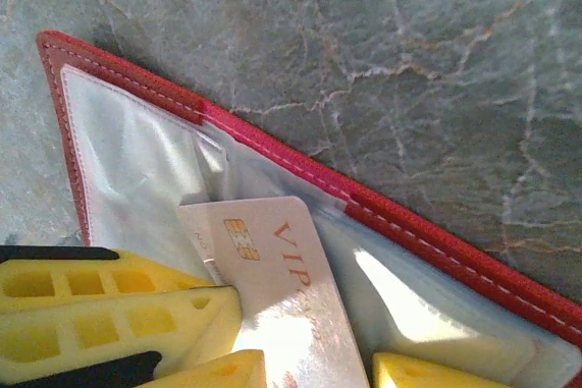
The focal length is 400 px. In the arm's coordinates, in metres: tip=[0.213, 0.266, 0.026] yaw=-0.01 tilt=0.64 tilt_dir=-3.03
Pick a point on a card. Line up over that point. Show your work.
Card: at (260, 247)
Going straight down, the gripper lands at: (334, 351)
Error right in the picture ≈ -0.022 m
Error up in the picture ≈ 0.023 m
Picture right, in the arm's axes = (cos(yaw), sin(yaw)) = (cos(-0.01), sin(-0.01)) = (1.000, -0.010)
Picture up, in the arm's axes = (-sin(yaw), cos(yaw)) = (0.010, 1.000)
Move = error right × picture right + error up × picture up = -0.022 × (1.000, -0.010) + 0.023 × (0.010, 1.000) = (-0.022, 0.023) m
New position = tip + move = (0.213, 0.266) + (-0.022, 0.023) = (0.191, 0.289) m
Distance to move = √((-0.022)² + 0.023²) = 0.032 m
Lined up before moving (within 0.02 m)? 0.032 ≥ 0.02, so no
